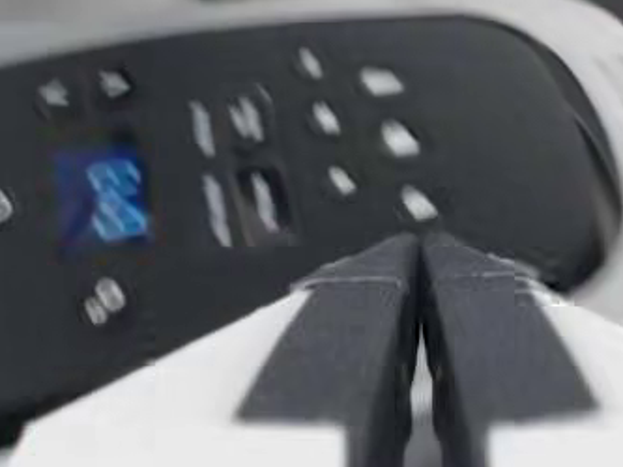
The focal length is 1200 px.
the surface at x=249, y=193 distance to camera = 8.8in
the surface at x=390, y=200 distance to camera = 8.7in
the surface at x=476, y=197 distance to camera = 8.7in
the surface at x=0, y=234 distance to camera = 9.0in
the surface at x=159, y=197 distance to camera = 8.9in
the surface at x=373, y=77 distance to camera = 9.4in
